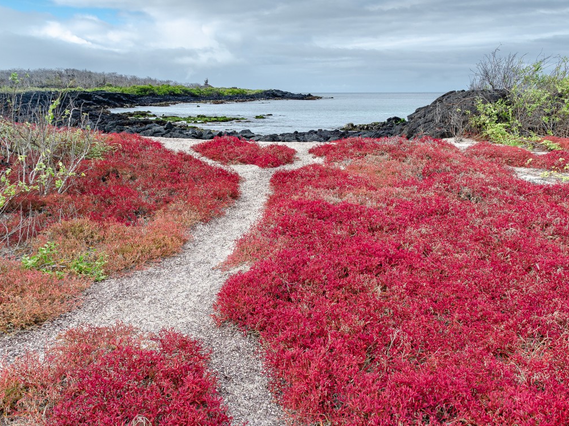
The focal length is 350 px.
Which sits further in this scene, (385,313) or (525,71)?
(525,71)

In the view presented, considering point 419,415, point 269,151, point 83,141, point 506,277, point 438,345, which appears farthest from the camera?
point 269,151

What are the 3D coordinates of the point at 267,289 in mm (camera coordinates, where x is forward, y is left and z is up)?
(6180, 317, -1378)

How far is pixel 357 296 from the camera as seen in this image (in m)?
6.04

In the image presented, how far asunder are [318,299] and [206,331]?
1.91 m

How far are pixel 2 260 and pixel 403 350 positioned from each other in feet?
24.1

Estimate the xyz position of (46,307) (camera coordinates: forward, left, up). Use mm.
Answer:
(5441, 3850, -1529)

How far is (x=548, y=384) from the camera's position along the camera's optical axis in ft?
13.4

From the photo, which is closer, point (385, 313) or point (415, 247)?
point (385, 313)

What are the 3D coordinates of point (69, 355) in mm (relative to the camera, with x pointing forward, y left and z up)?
(4276, 2730, -1811)

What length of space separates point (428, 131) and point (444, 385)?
23860 millimetres

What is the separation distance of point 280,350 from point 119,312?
291cm

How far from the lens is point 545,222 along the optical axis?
8925 millimetres

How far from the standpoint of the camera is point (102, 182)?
12.0 meters

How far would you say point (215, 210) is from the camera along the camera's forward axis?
1112cm

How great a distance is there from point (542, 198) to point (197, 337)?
35.9 feet

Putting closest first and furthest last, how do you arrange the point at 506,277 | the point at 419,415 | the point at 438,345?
the point at 419,415
the point at 438,345
the point at 506,277

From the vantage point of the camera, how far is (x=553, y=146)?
17430 mm

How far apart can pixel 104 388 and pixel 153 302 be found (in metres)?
2.43

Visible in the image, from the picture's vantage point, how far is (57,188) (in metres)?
11.0

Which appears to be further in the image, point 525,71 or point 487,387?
point 525,71

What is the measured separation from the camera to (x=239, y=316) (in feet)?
18.5

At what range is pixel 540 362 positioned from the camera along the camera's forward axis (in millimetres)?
4408
